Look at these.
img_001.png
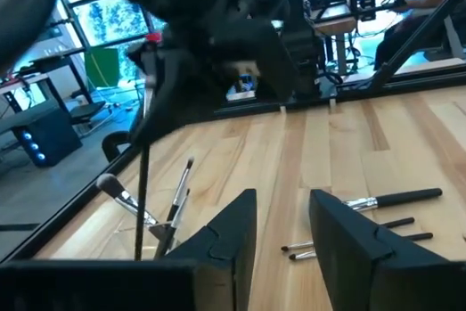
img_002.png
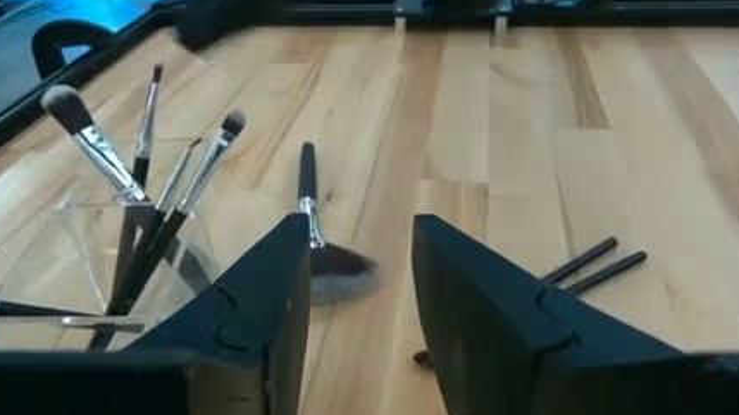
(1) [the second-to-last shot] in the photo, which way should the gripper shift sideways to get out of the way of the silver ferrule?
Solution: left
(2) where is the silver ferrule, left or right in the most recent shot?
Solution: left
